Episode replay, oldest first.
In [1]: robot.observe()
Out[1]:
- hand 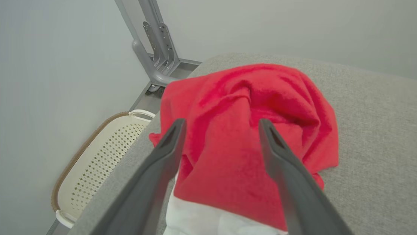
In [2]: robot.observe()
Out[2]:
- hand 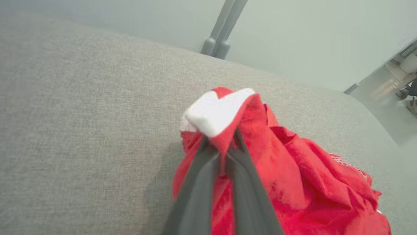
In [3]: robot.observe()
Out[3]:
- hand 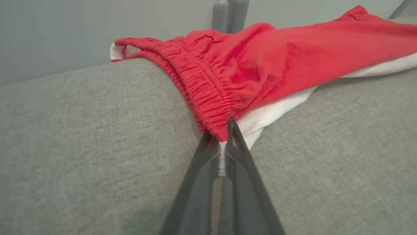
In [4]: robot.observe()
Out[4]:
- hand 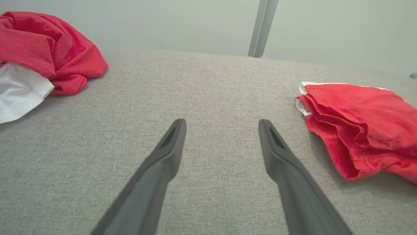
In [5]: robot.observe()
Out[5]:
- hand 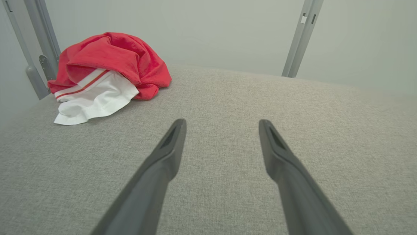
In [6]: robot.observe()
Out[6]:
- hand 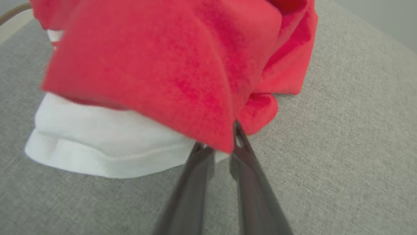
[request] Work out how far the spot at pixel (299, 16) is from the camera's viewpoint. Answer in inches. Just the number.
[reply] 3.2
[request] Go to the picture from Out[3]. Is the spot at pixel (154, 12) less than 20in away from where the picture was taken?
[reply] Yes
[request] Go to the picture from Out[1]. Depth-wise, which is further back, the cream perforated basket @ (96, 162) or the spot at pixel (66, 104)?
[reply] cream perforated basket @ (96, 162)
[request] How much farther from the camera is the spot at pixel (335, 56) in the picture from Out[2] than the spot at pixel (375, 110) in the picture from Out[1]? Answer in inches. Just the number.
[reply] 24.8
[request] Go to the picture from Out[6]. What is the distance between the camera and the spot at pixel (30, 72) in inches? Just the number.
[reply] 4.6
